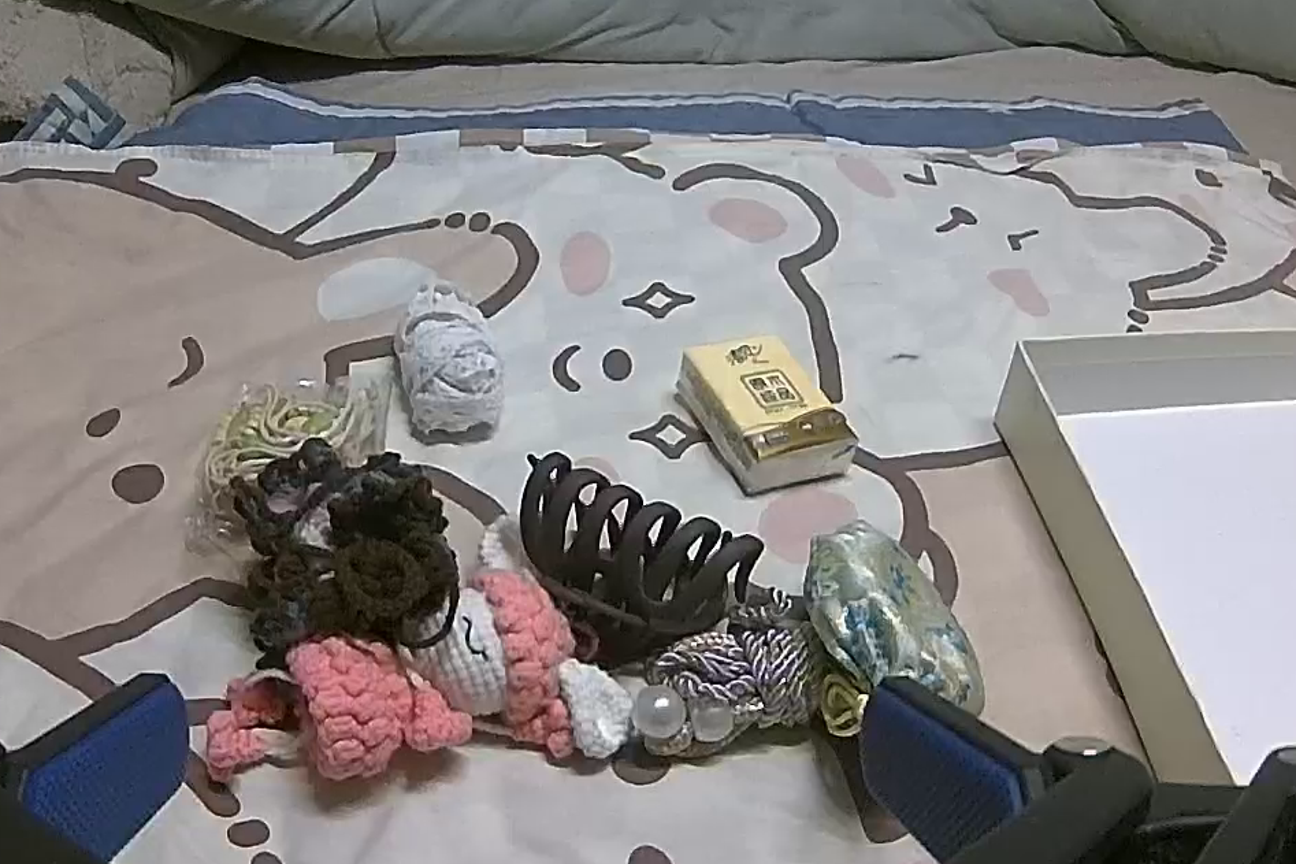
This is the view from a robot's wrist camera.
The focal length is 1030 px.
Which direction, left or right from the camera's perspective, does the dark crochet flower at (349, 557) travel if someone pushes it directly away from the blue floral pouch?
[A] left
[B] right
A
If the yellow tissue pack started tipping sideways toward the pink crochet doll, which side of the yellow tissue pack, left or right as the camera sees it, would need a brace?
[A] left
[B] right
A
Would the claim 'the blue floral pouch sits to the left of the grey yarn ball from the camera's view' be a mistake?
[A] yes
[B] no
A
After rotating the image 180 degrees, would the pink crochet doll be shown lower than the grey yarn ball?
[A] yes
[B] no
B
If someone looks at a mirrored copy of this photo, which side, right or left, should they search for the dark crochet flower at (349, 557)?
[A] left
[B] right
B
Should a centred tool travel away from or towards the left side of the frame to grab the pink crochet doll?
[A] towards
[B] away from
A
